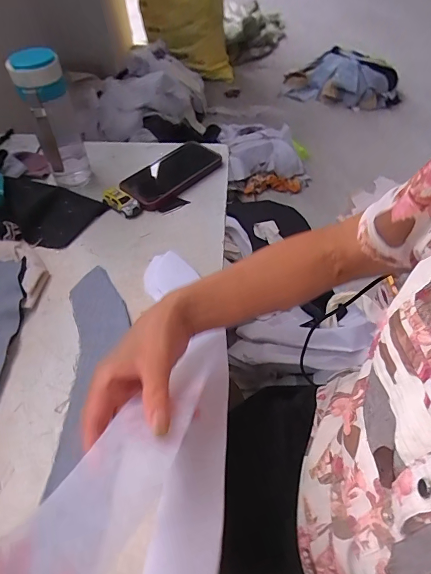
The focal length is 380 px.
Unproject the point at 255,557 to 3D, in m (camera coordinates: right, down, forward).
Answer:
(0.042, 0.289, 0.409)

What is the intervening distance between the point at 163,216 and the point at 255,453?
35.0cm

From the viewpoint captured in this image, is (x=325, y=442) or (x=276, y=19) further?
(x=276, y=19)

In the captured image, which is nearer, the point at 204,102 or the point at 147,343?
the point at 147,343

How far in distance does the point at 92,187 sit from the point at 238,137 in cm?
78.7

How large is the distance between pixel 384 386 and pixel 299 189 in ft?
3.561

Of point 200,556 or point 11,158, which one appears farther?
point 11,158

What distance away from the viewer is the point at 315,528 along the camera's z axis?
37.0 cm

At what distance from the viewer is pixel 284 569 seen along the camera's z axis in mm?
408

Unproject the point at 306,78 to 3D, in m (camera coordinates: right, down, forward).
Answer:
(0.390, -0.892, 1.657)

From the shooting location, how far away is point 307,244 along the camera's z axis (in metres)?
0.390

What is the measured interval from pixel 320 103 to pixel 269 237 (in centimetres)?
90.0

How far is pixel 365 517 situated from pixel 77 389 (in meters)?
0.291

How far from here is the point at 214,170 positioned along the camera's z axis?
634 millimetres

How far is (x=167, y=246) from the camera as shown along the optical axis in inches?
21.13

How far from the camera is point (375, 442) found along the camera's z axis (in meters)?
0.285

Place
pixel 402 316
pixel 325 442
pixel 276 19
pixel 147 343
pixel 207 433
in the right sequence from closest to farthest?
1. pixel 402 316
2. pixel 147 343
3. pixel 207 433
4. pixel 325 442
5. pixel 276 19

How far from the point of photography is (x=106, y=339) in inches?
17.34

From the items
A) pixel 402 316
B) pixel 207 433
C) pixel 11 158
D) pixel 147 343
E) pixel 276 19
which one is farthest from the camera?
pixel 276 19

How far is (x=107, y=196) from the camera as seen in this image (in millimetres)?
579

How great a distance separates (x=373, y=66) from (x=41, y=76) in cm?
143.4

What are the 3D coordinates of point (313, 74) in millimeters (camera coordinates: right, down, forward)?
(393, -849, 1553)

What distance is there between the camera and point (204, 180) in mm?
619
